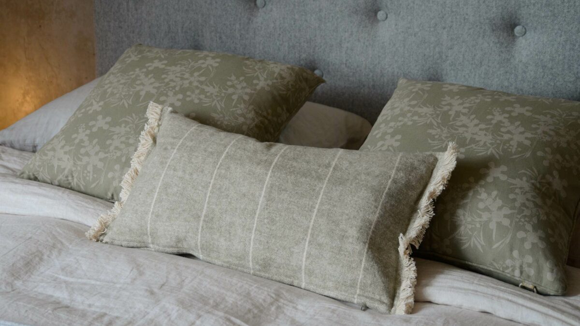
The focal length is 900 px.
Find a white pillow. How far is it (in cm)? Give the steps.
Location: (325, 127)
Opposite edges: (286, 126), (369, 129)
Apparent span = √((369 - 286)² + (129 - 126)²) = 83 px
Actual span ≈ 19.1 cm
Depth = focal length · actual span / apparent span = 900 · 19.1 / 83 = 207.1 cm
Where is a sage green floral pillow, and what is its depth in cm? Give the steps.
Location: (178, 89)
Opposite edges: (20, 173), (312, 73)
Apparent span = √((312 - 20)² + (173 - 73)²) = 309 px
Actual span ≈ 64.2 cm
Depth = focal length · actual span / apparent span = 900 · 64.2 / 309 = 187.0 cm
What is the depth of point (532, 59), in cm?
192.9
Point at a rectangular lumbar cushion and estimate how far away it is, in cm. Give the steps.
Location: (281, 208)
Opposite edges: (127, 188), (423, 229)
Apparent span = √((423 - 127)² + (229 - 188)²) = 299 px
Actual span ≈ 50.5 cm
Depth = focal length · actual span / apparent span = 900 · 50.5 / 299 = 152.0 cm
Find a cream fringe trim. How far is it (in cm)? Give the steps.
Location: (420, 229)
Opposite edges: (395, 312), (450, 142)
Apparent span = √((450 - 395)² + (312 - 142)²) = 179 px
Actual span ≈ 30.1 cm
Depth = focal length · actual span / apparent span = 900 · 30.1 / 179 = 151.3 cm
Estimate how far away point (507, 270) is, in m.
1.51
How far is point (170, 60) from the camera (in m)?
1.96
